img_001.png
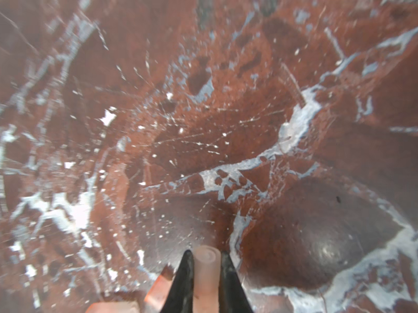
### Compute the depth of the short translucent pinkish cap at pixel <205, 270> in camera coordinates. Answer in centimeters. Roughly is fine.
Roughly 8 cm from the viewpoint.

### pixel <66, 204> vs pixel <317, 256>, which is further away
Pixel <66, 204> is deeper.

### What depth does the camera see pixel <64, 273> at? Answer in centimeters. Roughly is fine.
Close to 14 cm.

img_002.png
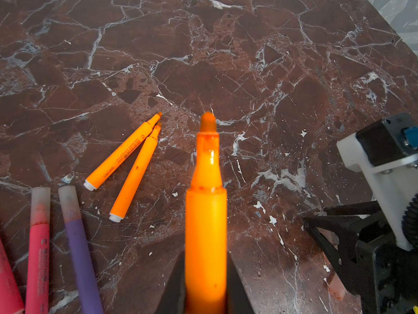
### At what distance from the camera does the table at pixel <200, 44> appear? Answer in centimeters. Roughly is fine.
Close to 33 cm.

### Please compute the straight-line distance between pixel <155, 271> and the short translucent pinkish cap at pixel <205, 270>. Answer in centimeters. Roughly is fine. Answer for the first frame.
The distance is about 6 cm.

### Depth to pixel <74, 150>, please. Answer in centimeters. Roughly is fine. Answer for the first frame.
It's 14 cm away.

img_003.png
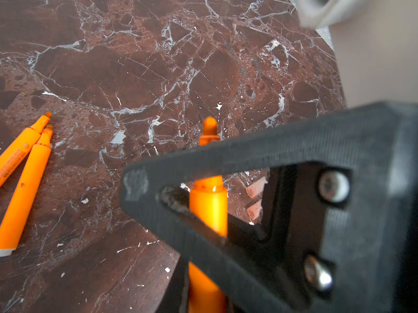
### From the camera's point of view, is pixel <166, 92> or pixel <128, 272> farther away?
The more distant is pixel <166, 92>.

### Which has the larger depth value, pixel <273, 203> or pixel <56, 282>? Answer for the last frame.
Pixel <56, 282> is deeper.

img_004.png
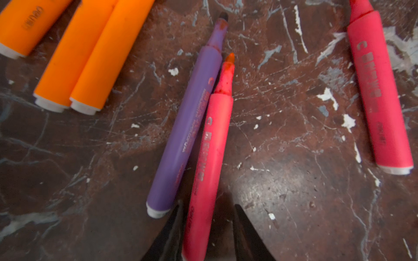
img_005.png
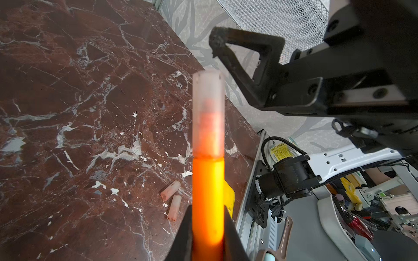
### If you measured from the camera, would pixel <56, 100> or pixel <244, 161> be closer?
Pretty sure it's pixel <56, 100>.

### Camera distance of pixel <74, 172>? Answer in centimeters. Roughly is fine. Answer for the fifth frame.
Approximately 20 cm.

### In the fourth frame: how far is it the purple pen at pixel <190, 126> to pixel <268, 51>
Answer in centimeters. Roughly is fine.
It comes to 7 cm.

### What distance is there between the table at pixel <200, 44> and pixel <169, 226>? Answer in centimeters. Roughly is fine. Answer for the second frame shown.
It comes to 28 cm.

